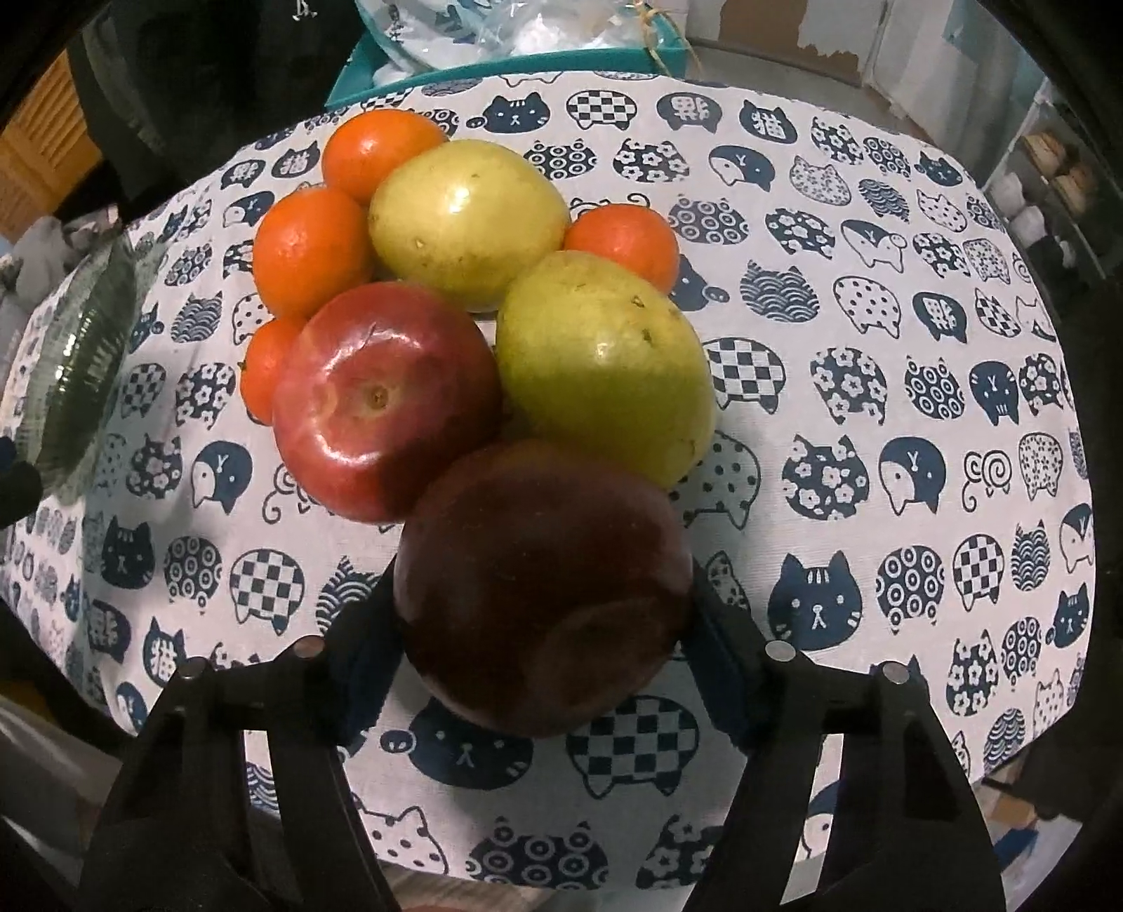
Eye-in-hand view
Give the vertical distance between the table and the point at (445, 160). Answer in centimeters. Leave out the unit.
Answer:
6.2
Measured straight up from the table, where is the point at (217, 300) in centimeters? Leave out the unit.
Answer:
1.6
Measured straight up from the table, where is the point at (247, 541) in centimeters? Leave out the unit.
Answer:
0.0
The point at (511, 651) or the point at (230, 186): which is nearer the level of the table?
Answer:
point at (230, 186)
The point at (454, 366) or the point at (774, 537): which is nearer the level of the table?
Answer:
point at (774, 537)
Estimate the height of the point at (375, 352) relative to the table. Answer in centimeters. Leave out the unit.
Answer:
5.8
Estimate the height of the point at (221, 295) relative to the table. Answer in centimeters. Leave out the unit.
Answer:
1.6
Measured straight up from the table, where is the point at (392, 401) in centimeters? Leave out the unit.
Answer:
5.3
